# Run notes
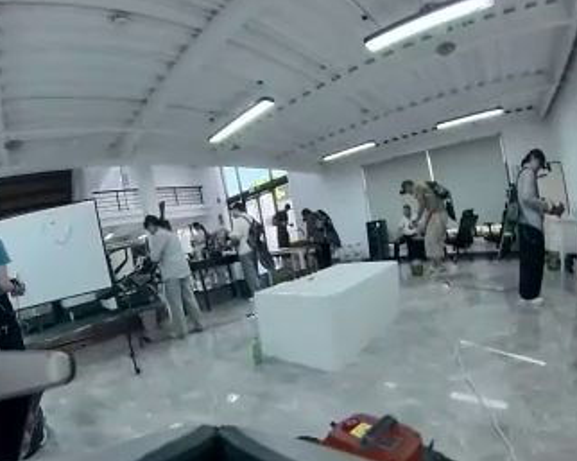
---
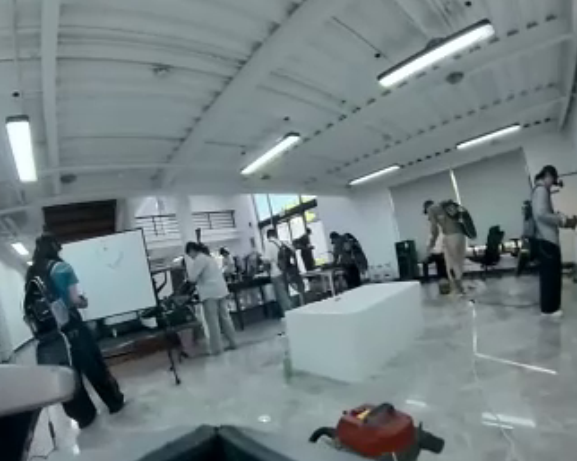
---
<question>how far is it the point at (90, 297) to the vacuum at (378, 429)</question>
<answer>9.1 feet</answer>
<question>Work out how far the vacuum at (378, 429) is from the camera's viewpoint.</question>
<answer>2.4 feet</answer>
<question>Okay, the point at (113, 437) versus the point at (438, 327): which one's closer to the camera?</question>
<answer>the point at (113, 437)</answer>
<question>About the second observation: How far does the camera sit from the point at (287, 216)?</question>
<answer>18.9 feet</answer>
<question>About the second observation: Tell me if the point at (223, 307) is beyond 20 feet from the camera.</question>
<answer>no</answer>
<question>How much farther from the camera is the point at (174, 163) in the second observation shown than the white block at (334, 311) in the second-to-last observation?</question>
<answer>5.9 feet</answer>
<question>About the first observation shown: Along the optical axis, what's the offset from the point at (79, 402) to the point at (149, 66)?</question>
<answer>3.1 feet</answer>
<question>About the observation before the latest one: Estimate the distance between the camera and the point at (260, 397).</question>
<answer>5.0 feet</answer>
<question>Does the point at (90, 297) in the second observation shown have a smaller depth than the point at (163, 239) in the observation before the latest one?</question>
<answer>yes</answer>
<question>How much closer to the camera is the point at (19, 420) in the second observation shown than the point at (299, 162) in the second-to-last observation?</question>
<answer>19.1 feet</answer>
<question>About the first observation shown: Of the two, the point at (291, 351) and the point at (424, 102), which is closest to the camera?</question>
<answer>the point at (291, 351)</answer>
